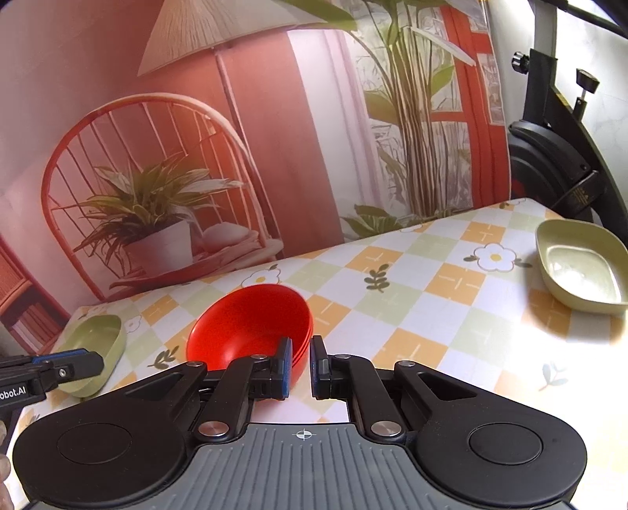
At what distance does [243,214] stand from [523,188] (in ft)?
2.18

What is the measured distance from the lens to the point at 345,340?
286 mm

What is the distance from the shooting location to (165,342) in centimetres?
35.6

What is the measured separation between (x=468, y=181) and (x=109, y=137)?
0.66 m

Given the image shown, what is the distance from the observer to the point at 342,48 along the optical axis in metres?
0.36

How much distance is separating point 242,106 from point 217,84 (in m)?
0.06

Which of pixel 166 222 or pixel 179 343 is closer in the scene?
pixel 179 343

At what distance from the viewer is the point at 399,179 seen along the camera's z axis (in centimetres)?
50.3

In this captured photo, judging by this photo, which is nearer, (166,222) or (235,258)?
(166,222)

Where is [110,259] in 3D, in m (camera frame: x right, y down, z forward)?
(-0.386, -0.029, 0.502)

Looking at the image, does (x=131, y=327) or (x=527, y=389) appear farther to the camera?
(x=131, y=327)

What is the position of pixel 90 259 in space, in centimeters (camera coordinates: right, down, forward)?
(-42.7, -3.0, 48.4)

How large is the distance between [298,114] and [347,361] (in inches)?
16.78

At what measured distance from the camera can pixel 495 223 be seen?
35.4cm

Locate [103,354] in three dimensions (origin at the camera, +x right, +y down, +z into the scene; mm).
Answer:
(-307, 125, 368)

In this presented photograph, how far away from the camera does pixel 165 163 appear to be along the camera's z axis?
41.9 centimetres

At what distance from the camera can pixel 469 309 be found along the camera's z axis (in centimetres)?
26.3

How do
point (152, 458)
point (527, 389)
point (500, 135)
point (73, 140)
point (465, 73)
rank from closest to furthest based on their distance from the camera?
point (152, 458) < point (527, 389) < point (73, 140) < point (465, 73) < point (500, 135)

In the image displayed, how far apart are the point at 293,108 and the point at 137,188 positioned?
0.960ft

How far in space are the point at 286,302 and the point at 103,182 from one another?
39.3cm

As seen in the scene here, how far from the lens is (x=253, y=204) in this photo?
506mm

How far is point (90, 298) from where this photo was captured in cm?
54.1

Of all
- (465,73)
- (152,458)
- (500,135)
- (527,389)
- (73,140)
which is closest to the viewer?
(152,458)
